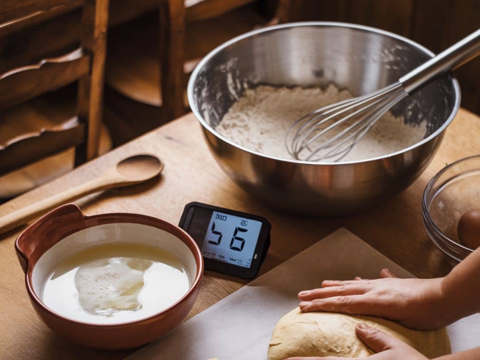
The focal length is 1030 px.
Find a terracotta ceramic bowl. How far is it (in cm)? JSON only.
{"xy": [93, 232], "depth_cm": 95.2}
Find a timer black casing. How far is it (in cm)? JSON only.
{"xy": [222, 264], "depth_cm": 98.6}
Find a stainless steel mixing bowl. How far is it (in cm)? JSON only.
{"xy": [321, 66], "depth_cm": 118.1}
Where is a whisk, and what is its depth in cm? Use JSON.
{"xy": [371, 107], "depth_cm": 108.6}
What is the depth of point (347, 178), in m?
0.971
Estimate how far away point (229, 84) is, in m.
1.157
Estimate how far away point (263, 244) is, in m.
0.983
